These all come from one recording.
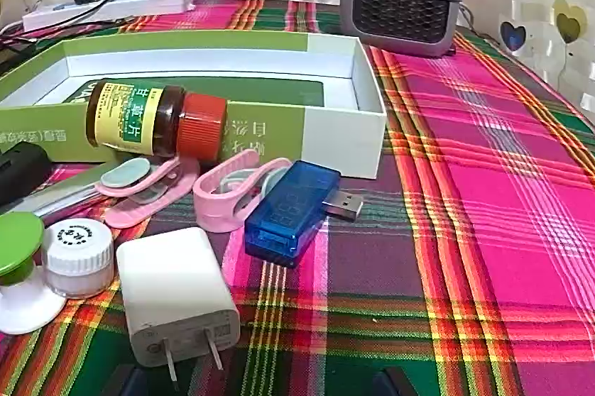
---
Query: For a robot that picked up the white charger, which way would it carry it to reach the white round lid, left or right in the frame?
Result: Left
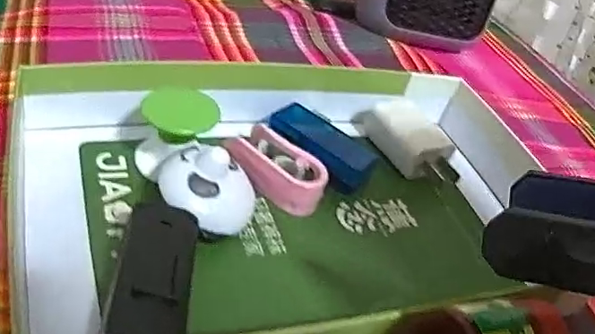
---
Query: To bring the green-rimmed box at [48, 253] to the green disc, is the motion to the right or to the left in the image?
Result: Right
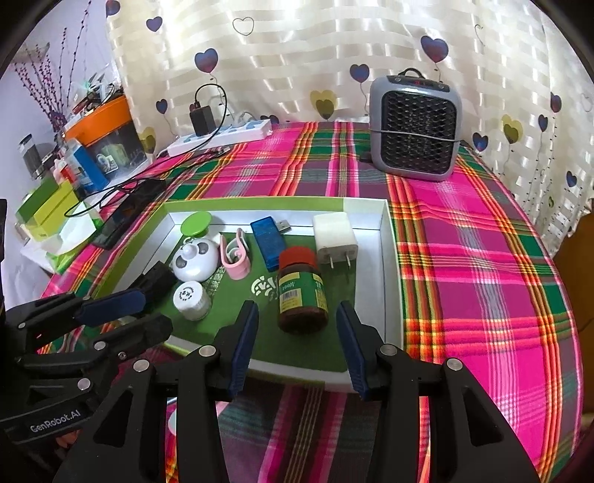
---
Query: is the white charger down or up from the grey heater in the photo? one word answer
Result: Down
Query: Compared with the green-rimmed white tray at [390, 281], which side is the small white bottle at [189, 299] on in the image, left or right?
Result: Left
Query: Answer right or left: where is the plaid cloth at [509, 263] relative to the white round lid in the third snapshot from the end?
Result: Right
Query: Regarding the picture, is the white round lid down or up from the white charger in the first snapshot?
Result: Up
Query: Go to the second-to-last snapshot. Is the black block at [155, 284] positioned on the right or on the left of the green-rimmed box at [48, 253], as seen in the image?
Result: Right
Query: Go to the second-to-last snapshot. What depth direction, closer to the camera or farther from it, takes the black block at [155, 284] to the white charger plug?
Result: Farther
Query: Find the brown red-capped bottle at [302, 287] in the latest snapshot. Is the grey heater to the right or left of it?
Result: Right
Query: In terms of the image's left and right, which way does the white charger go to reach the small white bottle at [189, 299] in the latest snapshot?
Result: Left
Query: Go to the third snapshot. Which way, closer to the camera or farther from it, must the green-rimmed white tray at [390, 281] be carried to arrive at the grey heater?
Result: Farther
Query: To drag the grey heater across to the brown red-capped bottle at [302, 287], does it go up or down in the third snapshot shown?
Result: Down
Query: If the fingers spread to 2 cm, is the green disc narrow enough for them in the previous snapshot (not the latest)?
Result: No
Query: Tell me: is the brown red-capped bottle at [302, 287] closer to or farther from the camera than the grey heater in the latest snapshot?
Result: Closer
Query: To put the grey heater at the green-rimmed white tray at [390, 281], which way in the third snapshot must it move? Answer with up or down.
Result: Down
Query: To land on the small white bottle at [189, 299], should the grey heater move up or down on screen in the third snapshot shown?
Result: Down
